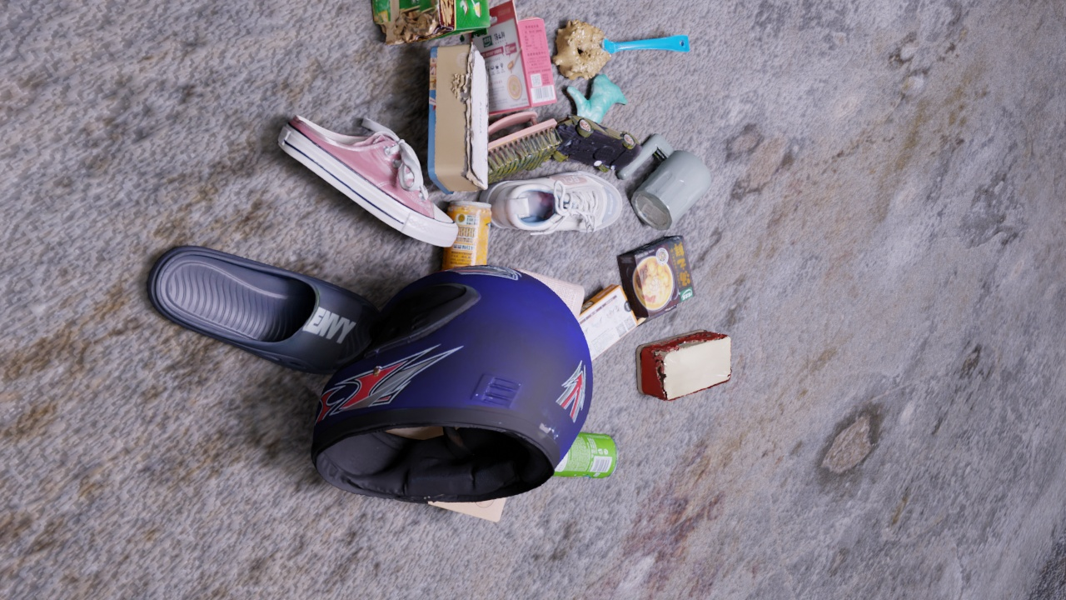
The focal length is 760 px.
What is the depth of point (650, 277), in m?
1.197
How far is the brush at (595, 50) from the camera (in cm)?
112.5
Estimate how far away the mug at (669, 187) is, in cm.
119.1
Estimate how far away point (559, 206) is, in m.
1.022
